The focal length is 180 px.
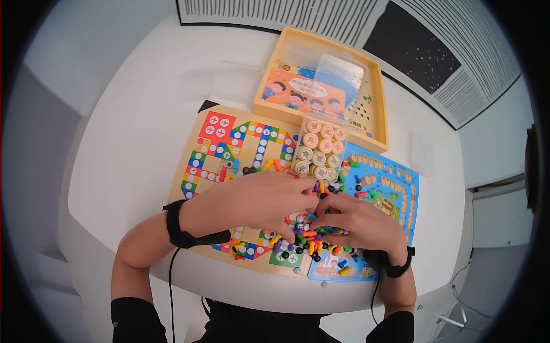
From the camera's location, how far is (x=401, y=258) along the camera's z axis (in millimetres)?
196

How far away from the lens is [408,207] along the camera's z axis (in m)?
0.33

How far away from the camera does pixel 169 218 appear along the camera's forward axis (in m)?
0.19

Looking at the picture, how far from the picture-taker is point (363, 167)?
0.34 metres

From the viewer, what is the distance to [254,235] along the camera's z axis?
0.29 meters

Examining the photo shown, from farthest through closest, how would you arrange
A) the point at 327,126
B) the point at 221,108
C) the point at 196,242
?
1. the point at 221,108
2. the point at 327,126
3. the point at 196,242

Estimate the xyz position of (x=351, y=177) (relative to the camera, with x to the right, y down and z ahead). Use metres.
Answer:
(0.164, 0.017, 0.329)

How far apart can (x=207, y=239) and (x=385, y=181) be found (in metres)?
0.37

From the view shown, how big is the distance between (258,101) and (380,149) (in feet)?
0.90

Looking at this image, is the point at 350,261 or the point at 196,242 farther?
the point at 350,261

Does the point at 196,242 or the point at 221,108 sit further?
the point at 221,108

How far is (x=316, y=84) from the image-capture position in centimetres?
36.5

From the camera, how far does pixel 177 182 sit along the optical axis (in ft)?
0.96

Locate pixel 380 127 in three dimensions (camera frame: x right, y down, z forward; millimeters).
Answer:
(269, -103, 363)

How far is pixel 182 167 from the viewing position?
0.977ft

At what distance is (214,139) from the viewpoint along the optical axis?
0.32 metres

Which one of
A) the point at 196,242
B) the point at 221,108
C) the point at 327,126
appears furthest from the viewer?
the point at 221,108

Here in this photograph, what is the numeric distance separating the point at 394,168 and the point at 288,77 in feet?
1.08

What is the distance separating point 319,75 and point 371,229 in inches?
14.11

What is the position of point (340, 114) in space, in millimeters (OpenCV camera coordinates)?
(153, -121, 353)

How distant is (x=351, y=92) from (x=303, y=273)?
0.42 meters

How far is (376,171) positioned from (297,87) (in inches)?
10.06
